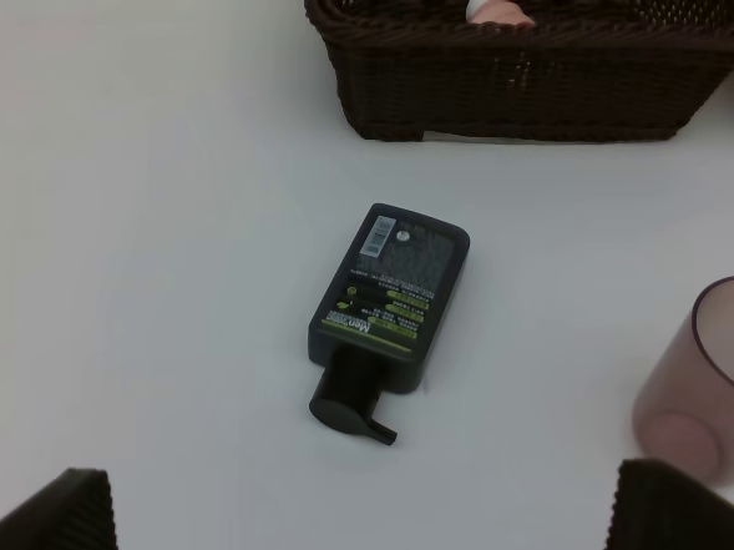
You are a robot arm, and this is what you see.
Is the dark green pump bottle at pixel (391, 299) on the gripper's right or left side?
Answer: right
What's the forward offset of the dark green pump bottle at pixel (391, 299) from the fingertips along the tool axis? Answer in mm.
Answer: 274
